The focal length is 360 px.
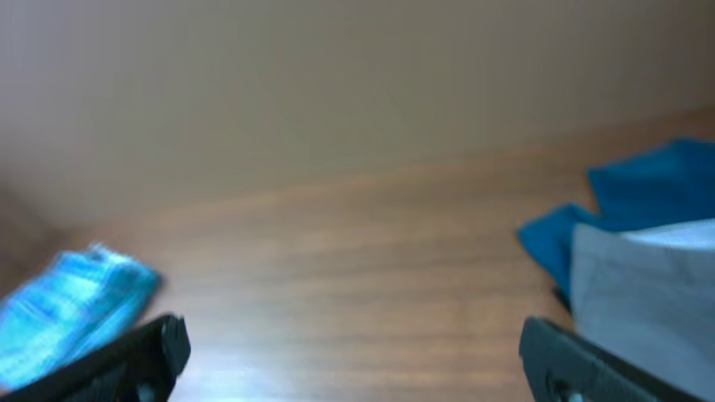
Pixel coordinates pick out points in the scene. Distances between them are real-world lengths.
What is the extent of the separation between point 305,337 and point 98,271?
0.410m

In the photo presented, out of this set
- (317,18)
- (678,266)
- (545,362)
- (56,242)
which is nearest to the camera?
(545,362)

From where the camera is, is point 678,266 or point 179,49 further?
point 179,49

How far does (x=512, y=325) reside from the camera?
0.391 metres

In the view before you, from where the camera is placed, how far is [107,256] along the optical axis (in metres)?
0.654

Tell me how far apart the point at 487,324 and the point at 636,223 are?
0.212 m

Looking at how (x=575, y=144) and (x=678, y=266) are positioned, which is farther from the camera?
(x=575, y=144)

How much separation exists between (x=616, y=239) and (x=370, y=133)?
0.378m

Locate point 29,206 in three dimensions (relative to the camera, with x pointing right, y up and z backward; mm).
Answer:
(-783, -15, -866)

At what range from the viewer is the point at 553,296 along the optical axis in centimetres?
39.9

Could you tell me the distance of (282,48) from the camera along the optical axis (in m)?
0.537

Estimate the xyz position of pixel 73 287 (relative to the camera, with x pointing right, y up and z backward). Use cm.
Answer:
(-48.3, -15.1, -61.7)

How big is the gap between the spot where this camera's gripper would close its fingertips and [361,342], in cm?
36.3

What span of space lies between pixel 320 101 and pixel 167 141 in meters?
0.317

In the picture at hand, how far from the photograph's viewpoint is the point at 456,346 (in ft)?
1.288

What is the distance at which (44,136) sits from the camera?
2.328 ft

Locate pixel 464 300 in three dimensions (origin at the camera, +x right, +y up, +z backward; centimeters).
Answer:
(13.1, -12.0, -42.9)

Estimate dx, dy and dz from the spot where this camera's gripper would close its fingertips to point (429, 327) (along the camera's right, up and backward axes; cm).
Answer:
(8.7, -11.3, -32.3)

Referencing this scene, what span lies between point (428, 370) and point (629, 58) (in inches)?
19.11

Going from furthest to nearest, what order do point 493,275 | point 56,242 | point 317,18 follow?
point 56,242 > point 317,18 > point 493,275

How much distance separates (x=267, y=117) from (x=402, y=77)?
238 millimetres

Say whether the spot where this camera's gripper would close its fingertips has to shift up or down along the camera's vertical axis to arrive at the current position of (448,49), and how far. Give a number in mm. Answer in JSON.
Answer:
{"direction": "up", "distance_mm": 246}

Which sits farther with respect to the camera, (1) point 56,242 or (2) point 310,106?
(1) point 56,242

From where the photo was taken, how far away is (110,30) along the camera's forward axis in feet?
1.791

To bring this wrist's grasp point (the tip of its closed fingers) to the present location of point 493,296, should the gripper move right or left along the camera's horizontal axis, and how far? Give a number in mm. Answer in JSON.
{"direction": "right", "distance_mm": 163}

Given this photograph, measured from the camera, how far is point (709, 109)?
0.524m

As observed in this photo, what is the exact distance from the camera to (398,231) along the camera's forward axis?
549 mm
